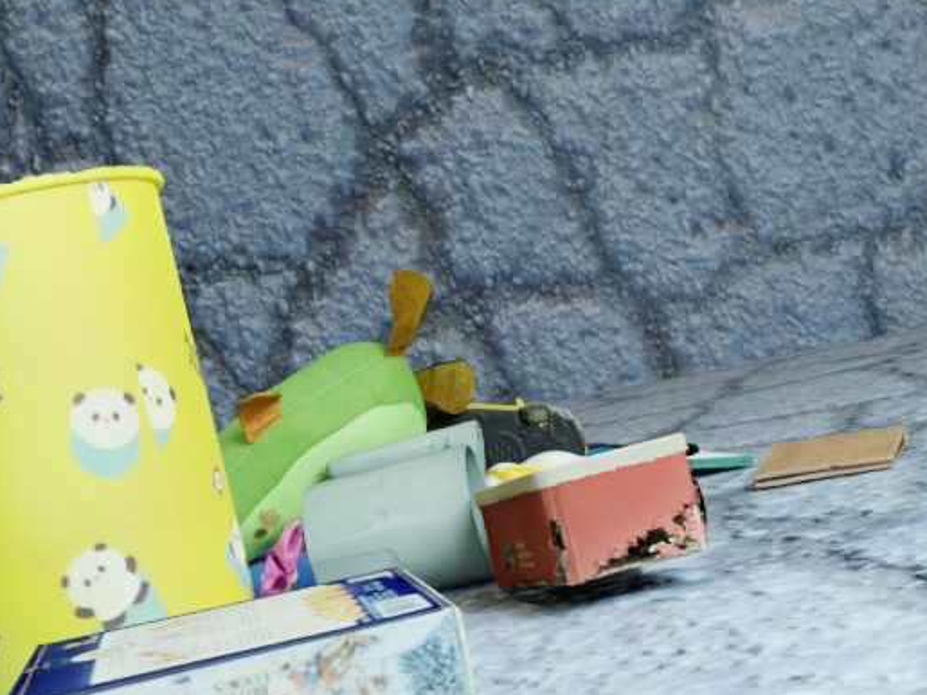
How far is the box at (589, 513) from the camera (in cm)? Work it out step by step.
Edges: (487, 546), (698, 486)
Actual size ≈ 11.9 cm
Apparent size = √((698 - 487)² + (546 - 486)²) = 219 px
Focal length ≈ 1650 px
Depth = focal length × actual size / apparent size = 1650 × 11.9 / 219 = 89.7 cm
